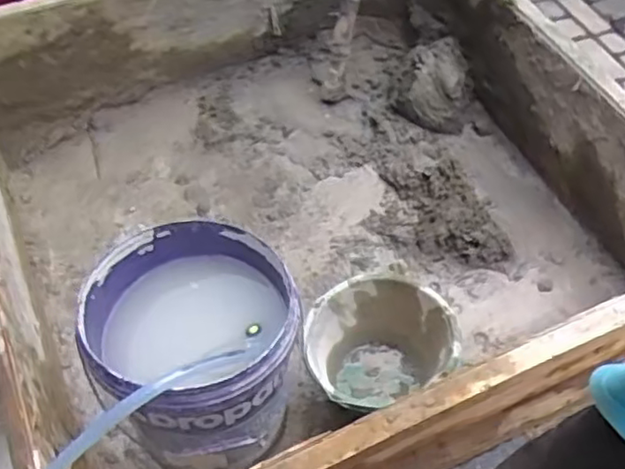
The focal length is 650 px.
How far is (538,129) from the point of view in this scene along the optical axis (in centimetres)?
149.2

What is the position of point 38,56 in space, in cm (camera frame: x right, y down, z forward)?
(-59.5, -38.2, 148.5)

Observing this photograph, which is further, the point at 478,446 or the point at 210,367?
the point at 478,446

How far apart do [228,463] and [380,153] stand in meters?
0.833

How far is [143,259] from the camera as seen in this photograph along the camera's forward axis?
102.9 centimetres

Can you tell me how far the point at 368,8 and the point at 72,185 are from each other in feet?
2.884

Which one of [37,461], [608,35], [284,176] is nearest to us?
[37,461]

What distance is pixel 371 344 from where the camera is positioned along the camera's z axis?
4.140 ft

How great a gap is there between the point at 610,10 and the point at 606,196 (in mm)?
965

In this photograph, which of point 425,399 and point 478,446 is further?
point 478,446

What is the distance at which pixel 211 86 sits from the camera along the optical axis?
5.598 ft

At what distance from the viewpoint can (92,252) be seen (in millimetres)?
1442

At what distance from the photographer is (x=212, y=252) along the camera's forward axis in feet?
3.426

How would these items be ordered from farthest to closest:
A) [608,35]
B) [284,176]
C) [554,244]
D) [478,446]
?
[608,35] > [284,176] > [554,244] > [478,446]

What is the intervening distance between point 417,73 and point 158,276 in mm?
849

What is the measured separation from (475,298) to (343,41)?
0.690 m

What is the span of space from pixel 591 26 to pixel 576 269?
0.954m

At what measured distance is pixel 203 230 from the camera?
1027 millimetres

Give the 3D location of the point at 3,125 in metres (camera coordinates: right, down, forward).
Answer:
(-0.704, -0.243, 1.548)

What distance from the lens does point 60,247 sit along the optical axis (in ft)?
4.833

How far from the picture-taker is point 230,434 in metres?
0.963

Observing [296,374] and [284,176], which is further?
[284,176]

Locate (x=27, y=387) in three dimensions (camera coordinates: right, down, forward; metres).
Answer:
(-0.412, 0.223, 0.939)
